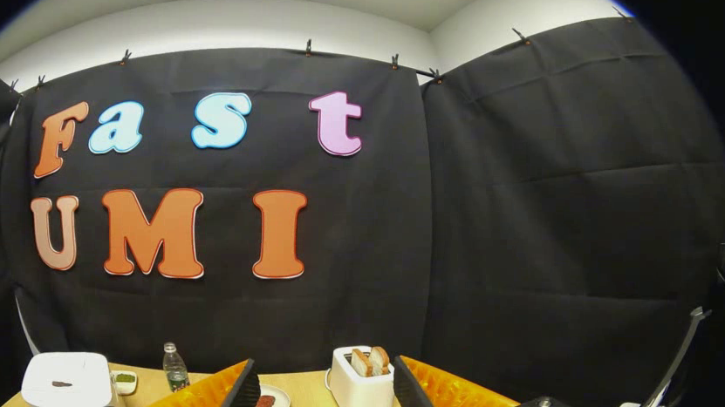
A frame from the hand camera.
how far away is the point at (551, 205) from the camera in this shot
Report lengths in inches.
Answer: 25.0 inches
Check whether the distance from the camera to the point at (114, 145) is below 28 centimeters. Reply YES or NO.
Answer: NO
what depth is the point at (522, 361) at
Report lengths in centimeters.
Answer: 55.5 centimeters
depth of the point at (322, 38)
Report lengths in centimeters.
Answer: 110.1 centimeters
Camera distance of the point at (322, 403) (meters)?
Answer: 0.547 meters
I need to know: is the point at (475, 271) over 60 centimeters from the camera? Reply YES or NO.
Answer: YES
